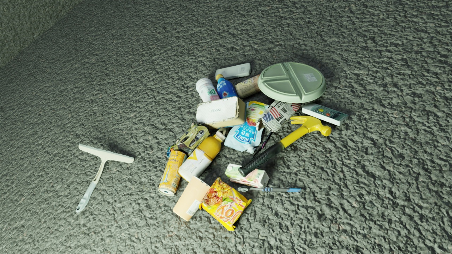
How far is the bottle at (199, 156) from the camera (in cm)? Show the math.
Opposite edges: (222, 133), (183, 178)
Real size ≈ 19.5 cm
Size in pixels = sqrt((222 - 183)^2 + (178 - 133)^2) = 60 px
Focal length ≈ 320 px
Depth = focal length * real size / size in pixels = 320 * 19.5 / 60 = 104.0 cm
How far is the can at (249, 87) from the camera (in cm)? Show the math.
Opposite edges: (235, 85), (259, 75)
Real size ≈ 9.6 cm
Size in pixels = sqrt((259 - 235)^2 + (85 - 75)^2) = 26 px
Depth = focal length * real size / size in pixels = 320 * 9.6 / 26 = 118.2 cm
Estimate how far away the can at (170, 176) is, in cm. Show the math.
Opposite edges: (180, 151), (165, 195)
Real size ≈ 15.6 cm
Size in pixels = sqrt((180 - 165)^2 + (195 - 151)^2) = 46 px
Depth = focal length * real size / size in pixels = 320 * 15.6 / 46 = 108.5 cm
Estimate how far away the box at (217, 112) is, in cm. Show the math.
Opposite edges: (195, 118), (245, 109)
Real size ≈ 17.0 cm
Size in pixels = sqrt((245 - 195)^2 + (118 - 109)^2) = 51 px
Depth = focal length * real size / size in pixels = 320 * 17.0 / 51 = 106.7 cm
